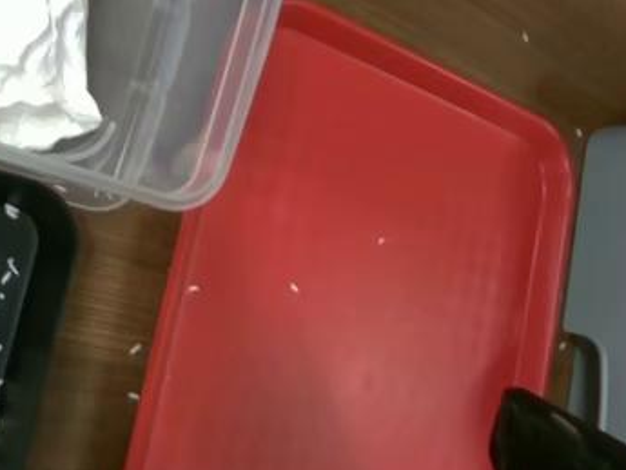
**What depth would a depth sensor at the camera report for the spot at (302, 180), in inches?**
13.7 in

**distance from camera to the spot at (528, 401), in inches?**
3.7 in

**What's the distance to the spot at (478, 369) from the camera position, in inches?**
17.1 in

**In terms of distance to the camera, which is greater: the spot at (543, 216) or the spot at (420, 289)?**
the spot at (543, 216)

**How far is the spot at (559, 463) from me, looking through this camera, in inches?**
3.3 in

